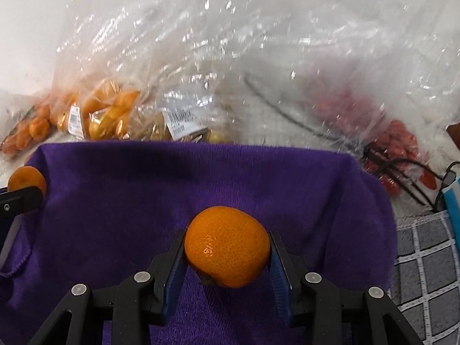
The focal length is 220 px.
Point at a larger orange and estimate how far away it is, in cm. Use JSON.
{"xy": [226, 244], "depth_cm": 9.0}
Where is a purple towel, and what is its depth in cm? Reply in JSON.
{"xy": [115, 208], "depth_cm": 16.6}
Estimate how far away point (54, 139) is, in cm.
25.0
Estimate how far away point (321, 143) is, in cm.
16.8
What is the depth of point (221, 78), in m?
0.150
